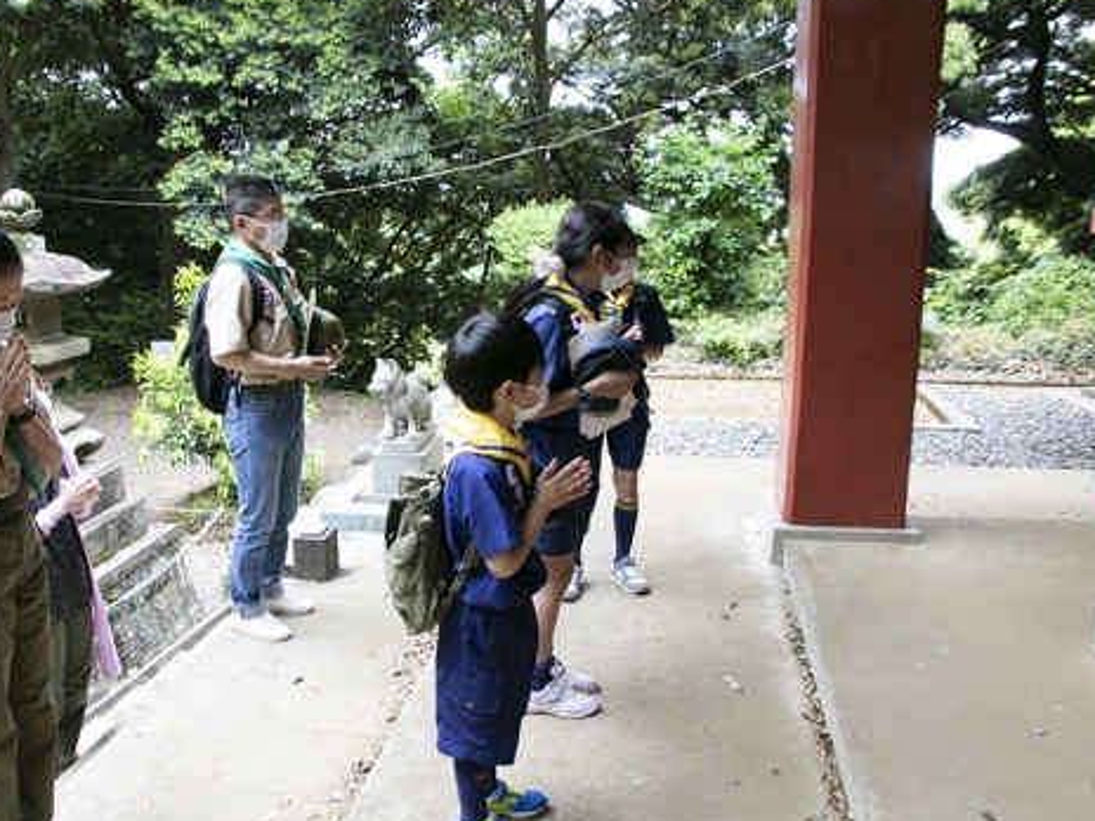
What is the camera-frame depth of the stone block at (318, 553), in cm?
428.5
